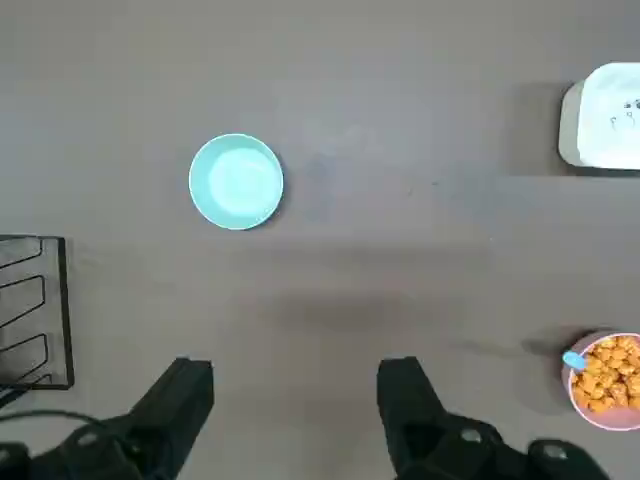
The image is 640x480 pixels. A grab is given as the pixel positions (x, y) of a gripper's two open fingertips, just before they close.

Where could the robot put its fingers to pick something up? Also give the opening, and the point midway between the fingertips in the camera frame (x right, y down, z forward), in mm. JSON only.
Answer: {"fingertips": [[241, 158], [242, 128]], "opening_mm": 38, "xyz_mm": [-107, -133, 512]}

